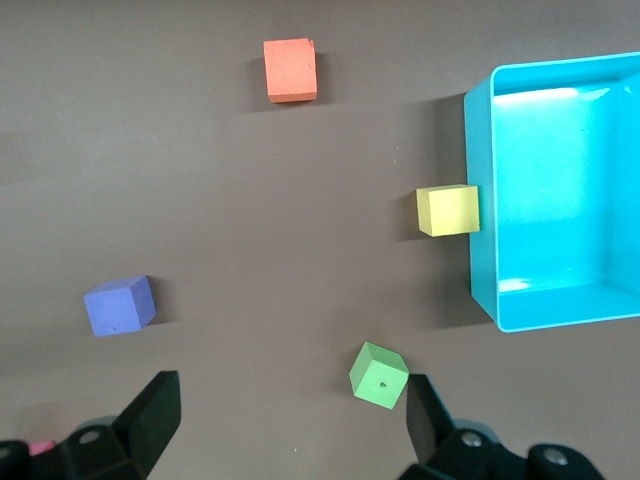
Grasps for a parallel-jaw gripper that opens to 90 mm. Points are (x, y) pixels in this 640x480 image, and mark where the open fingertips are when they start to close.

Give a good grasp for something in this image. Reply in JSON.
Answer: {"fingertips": [[345, 376], [402, 385]]}

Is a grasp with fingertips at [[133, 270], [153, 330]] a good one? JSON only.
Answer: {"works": true}

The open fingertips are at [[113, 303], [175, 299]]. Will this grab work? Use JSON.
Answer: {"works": false, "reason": "finger_hits_object"}

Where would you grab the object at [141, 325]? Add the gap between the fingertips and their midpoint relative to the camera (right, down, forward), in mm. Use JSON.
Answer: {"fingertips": [[113, 274], [126, 335]], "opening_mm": 89, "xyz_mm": [-281, 88, 533]}

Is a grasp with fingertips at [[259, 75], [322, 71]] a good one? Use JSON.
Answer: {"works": true}

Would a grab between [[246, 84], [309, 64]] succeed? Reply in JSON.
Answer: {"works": false, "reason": "finger_hits_object"}

